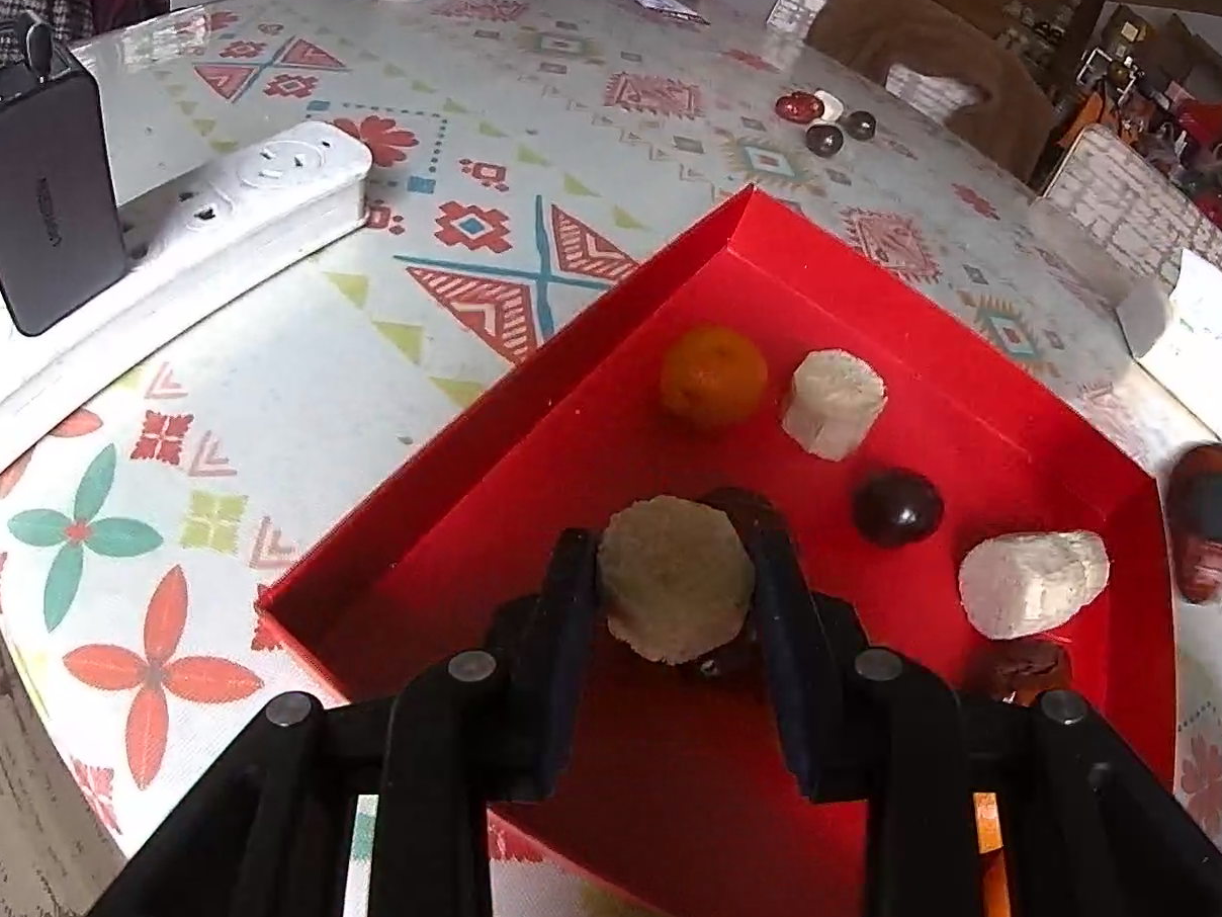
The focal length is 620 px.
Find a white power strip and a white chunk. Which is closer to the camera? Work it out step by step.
White power strip: at (172, 267), depth ≈ 13.6 cm
White chunk: at (835, 401), depth ≈ 19.4 cm
Compare the depths: 13.6 < 19.4
Answer: white power strip
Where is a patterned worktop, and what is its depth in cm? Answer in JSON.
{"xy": [498, 105], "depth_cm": 30.9}
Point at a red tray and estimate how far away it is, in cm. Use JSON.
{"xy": [949, 394], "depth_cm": 25.6}
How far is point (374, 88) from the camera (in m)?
0.284
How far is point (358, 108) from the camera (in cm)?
26.6
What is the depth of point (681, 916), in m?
0.075
